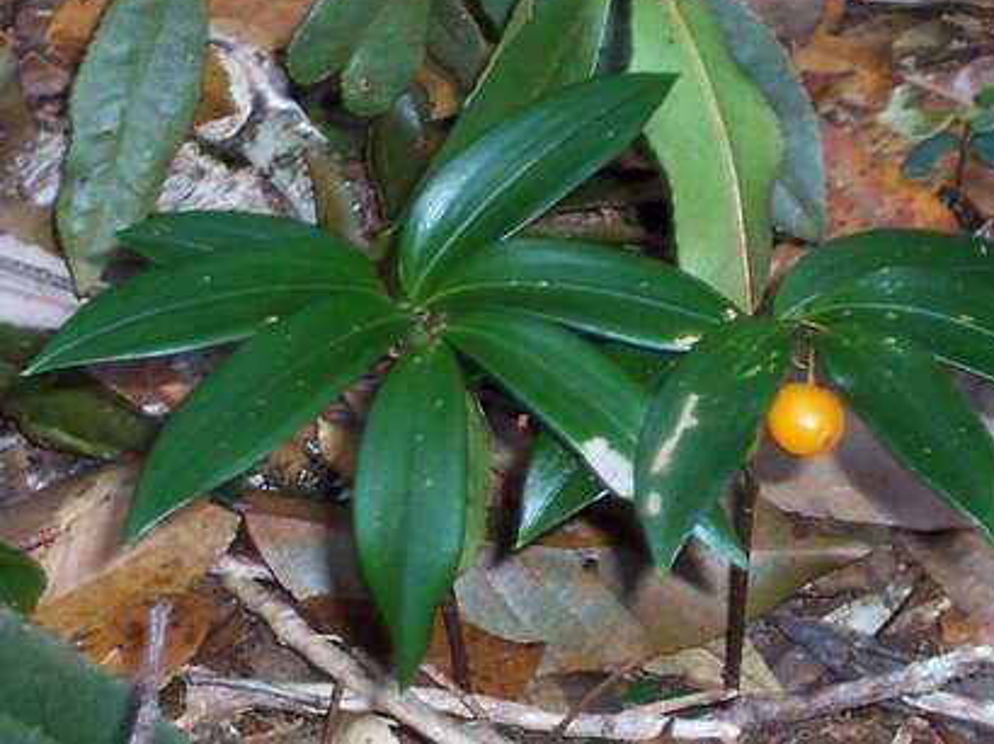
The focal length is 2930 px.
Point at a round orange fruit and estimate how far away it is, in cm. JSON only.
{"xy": [806, 418], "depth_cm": 49.5}
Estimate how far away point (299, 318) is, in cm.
48.8
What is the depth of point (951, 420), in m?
0.488
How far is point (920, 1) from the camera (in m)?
0.785
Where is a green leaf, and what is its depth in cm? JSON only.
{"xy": [704, 134], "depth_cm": 55.5}
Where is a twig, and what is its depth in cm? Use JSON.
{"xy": [495, 708], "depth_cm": 60.6}
